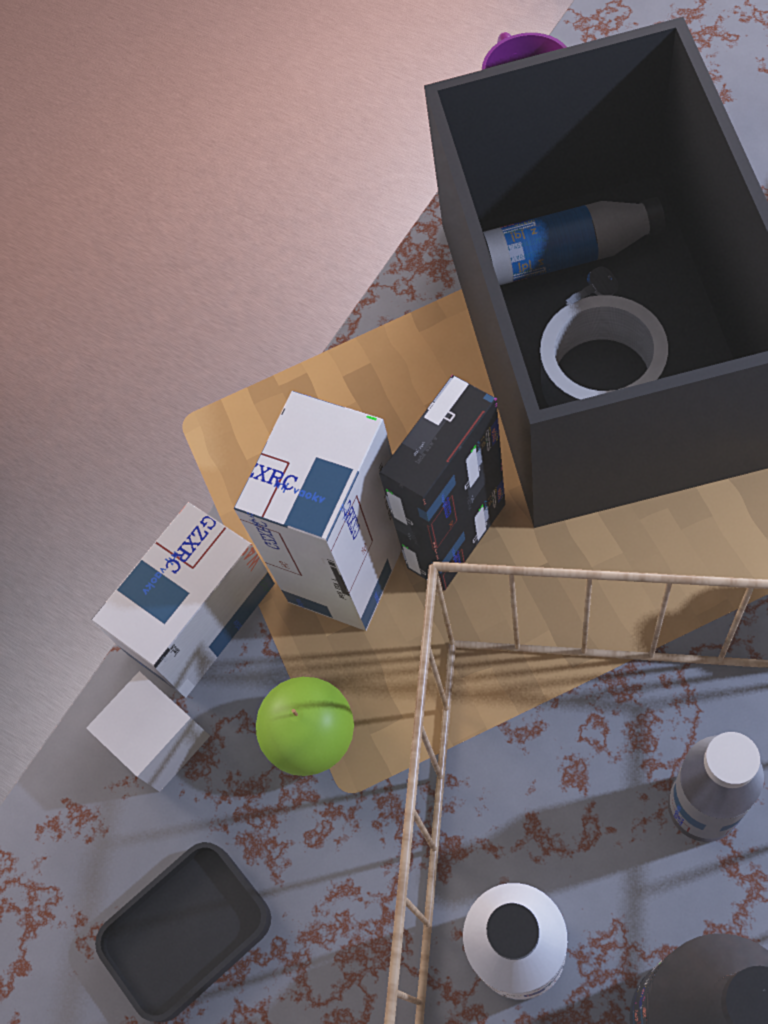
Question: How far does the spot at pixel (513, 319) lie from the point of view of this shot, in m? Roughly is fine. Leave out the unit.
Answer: 1.01

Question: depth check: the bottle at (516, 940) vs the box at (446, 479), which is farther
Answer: box

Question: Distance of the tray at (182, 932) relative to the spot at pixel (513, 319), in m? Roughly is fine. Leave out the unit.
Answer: 0.54

